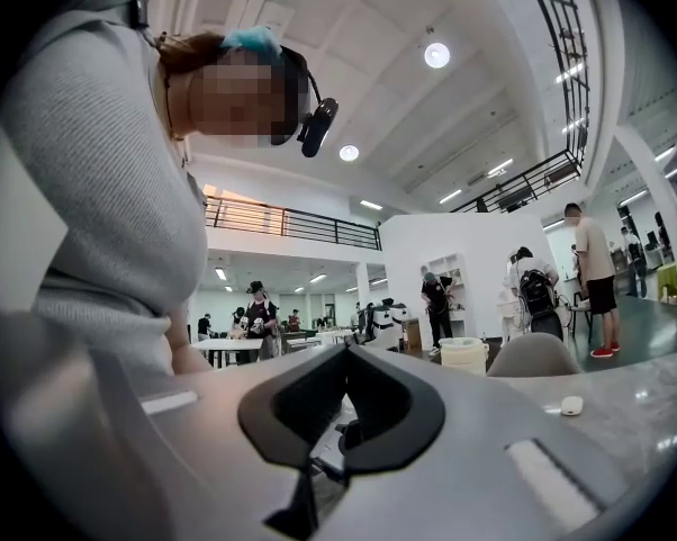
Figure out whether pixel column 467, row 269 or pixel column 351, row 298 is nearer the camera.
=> pixel column 467, row 269
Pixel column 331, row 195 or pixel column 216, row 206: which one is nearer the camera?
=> pixel column 216, row 206
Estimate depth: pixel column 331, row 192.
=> ~5.10 m
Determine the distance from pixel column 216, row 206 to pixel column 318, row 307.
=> ~5.78 m
